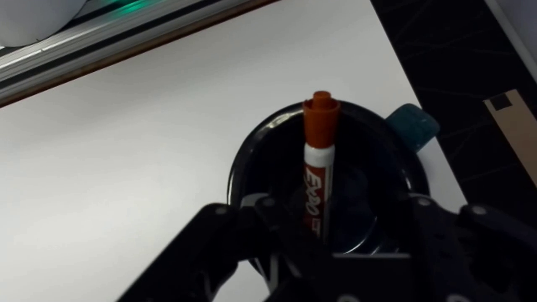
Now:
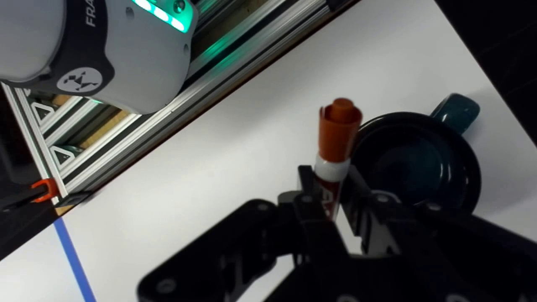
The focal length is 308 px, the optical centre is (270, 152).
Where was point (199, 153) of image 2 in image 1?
[67, 119]
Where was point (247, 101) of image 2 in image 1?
[148, 70]
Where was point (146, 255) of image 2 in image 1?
out of view
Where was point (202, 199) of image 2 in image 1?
[48, 179]
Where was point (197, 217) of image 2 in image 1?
[31, 203]
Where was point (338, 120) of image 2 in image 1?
moved
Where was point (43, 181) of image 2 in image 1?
out of view
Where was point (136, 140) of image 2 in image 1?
out of view
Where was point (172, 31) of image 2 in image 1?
out of view
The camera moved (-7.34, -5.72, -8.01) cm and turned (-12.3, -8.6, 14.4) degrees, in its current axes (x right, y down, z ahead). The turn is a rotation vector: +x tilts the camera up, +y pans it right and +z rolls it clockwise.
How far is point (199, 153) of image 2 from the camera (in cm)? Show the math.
In image 1: (67, 119)
Lens distortion: small
Without the rotation = (67, 119) rotated by (12.3, 8.6, -14.4) degrees = (113, 100)
Parallax in x = 113 − 199 = -86 px
Pixels from centre = 113 − 270 = -157 px
Depth = (focal length × move right − pixels from centre × move ahead) / parallax = (308 × (-7.34) − (-157) × (-8.01)) / (-86) = (-2260.72 − 1257.57) / (-86) = -3518.29 / (-86) = 40.9 cm
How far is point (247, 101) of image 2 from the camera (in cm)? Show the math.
In image 1: (148, 70)
Lens distortion: small
Without the rotation = (148, 70) rotated by (12.3, 8.6, -14.4) degrees = (167, 30)
Parallax in x = 167 − 247 = -80 px
Pixels from centre = 167 − 270 = -103 px
Depth = (focal length × move right − pixels from centre × move ahead) / parallax = (308 × (-7.34) − (-103) × (-8.01)) / (-80) = (-2260.72 − 825.03) / (-80) = -3085.75 / (-80) = 38.6 cm
